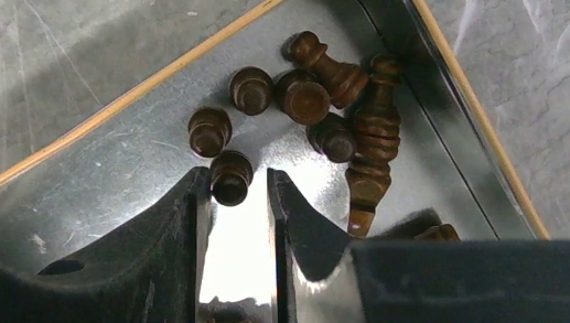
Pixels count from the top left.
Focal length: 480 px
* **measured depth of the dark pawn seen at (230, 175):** 15.7cm
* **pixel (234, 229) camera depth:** 18.5cm
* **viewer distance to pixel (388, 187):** 16.9cm
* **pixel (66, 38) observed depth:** 16.5cm
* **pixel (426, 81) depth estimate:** 17.1cm
